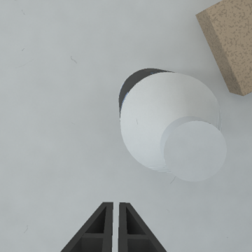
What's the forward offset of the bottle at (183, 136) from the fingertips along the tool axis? 4.1 centimetres
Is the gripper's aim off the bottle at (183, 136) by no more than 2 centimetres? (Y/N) N
